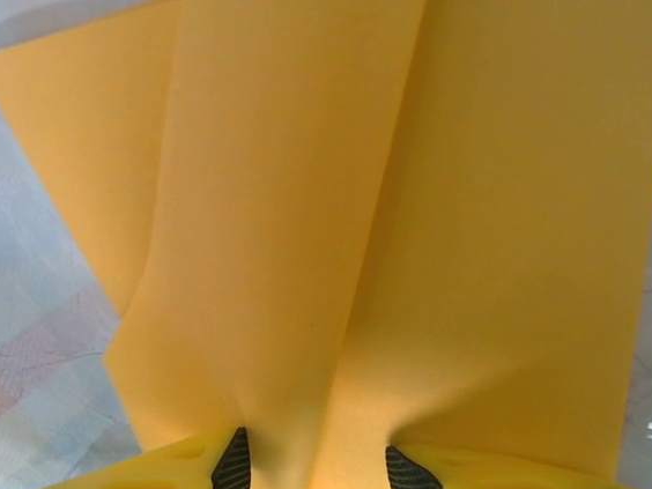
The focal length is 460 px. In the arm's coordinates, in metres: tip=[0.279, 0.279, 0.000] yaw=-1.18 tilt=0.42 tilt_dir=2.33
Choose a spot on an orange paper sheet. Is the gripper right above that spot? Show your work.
Orange paper sheet: at (382, 204)
Where the gripper would land: (328, 449)
Error right in the picture ≈ 0.007 m
Error up in the picture ≈ 0.056 m
Picture right, in the arm's axes = (cos(yaw), sin(yaw)) = (cos(-1.18), sin(-1.18)) = (0.381, -0.925)
Picture up, in the arm's axes = (-sin(yaw), cos(yaw)) = (0.925, 0.381)
Move = error right * picture right + error up * picture up = 0.007 * (0.381, -0.925) + 0.056 * (0.925, 0.381) = (0.054, 0.015) m
New position = tip + move = (0.279, 0.279) + (0.054, 0.015) = (0.333, 0.294) m
Length of the move = sqrt(0.054^2 + 0.015^2) = 0.056 m
Lined up (within 0.02 m)? 0.056 >= 0.02, so no
